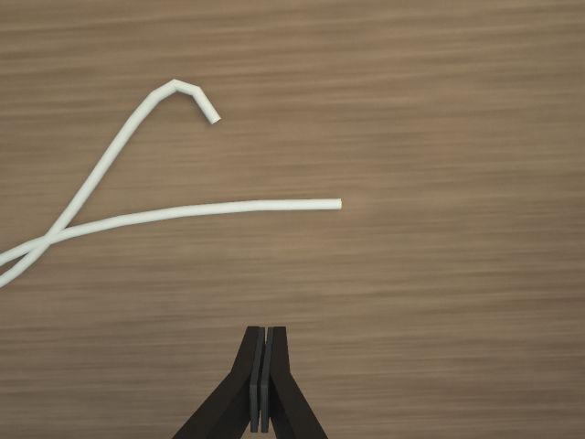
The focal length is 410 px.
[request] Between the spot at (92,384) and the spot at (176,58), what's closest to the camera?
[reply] the spot at (176,58)
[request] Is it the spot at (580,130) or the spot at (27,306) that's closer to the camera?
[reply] the spot at (580,130)
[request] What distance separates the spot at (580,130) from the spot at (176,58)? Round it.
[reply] approximately 9 inches
